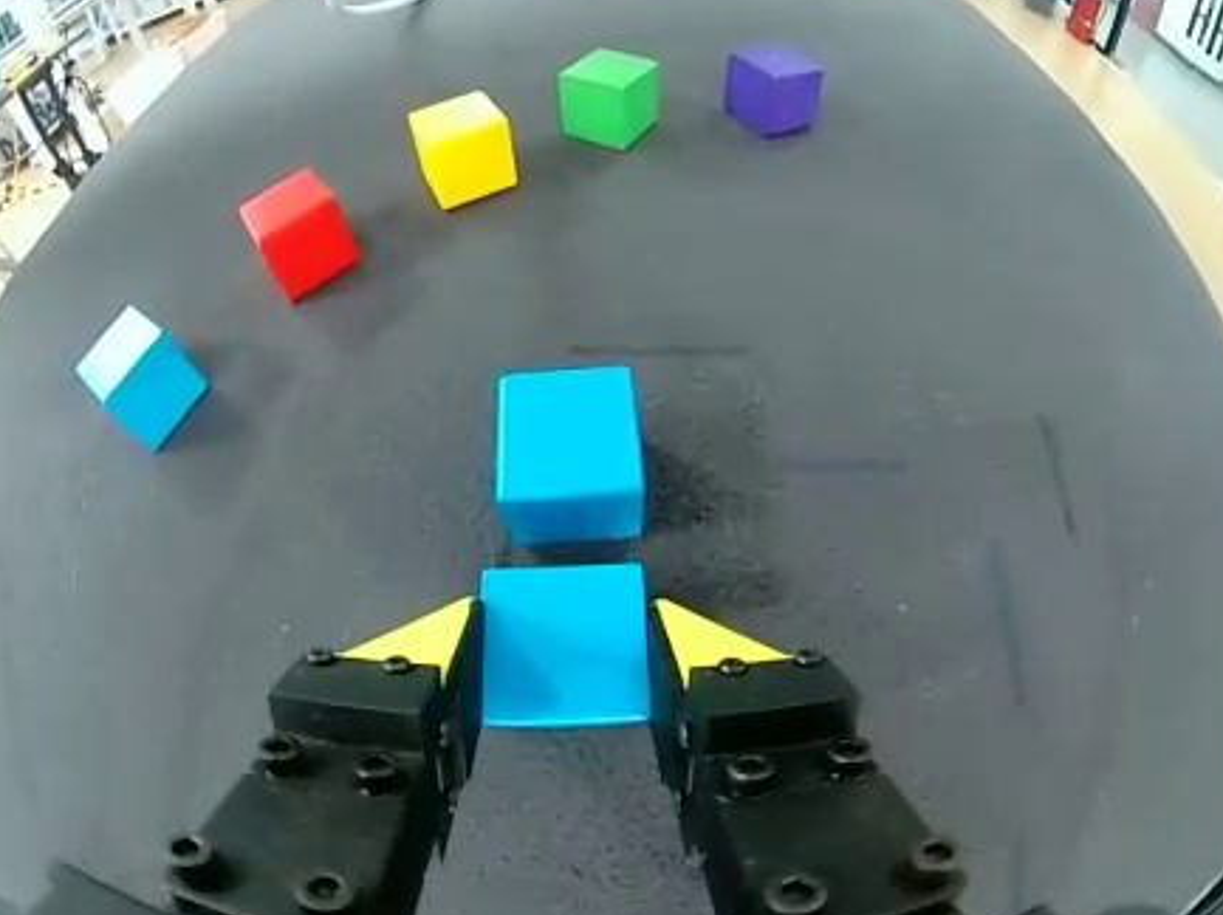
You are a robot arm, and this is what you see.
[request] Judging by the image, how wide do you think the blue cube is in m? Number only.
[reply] 0.030
